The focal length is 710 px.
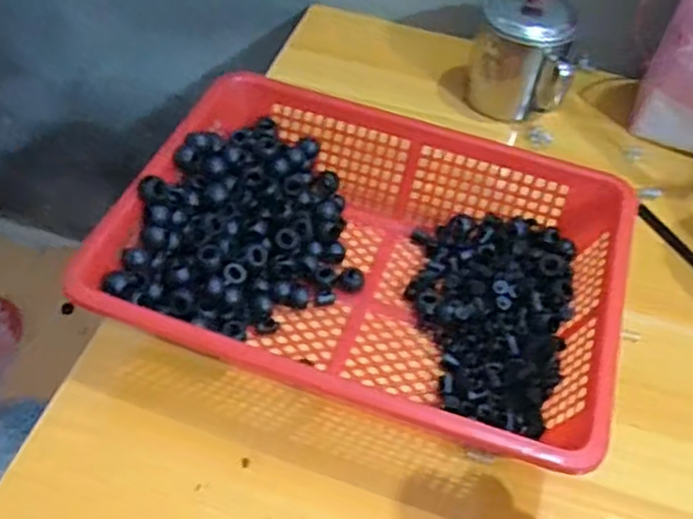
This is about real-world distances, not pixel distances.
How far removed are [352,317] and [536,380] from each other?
5.02 inches

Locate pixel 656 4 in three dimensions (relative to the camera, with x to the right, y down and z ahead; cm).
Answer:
(26.0, -21.4, 59.8)

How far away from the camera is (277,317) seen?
469 millimetres

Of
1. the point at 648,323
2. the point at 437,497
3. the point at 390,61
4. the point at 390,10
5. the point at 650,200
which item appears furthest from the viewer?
the point at 390,10

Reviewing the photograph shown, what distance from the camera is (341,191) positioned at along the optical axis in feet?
1.736

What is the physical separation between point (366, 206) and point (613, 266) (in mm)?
184

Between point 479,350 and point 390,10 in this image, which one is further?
point 390,10

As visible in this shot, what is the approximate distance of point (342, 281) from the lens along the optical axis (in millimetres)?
484

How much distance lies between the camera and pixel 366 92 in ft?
2.144

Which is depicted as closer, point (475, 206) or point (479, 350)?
point (479, 350)

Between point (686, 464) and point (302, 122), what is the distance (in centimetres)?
34.1

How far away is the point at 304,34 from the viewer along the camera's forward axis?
27.40 inches

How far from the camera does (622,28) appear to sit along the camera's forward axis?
0.630 meters

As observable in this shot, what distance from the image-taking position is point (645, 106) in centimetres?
60.7

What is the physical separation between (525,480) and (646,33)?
0.419m

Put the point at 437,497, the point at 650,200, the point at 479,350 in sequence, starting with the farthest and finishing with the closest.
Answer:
the point at 650,200
the point at 479,350
the point at 437,497

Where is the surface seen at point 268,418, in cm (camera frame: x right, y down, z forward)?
(-4.7, 9.5, 42.2)

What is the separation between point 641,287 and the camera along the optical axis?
0.501 metres

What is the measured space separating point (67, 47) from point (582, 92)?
2.199 feet

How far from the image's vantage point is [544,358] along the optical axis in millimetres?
420

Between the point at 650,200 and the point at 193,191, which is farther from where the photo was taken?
the point at 650,200

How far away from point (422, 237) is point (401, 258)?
0.93 inches

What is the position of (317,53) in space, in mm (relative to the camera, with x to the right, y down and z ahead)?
(-27, -197, 681)
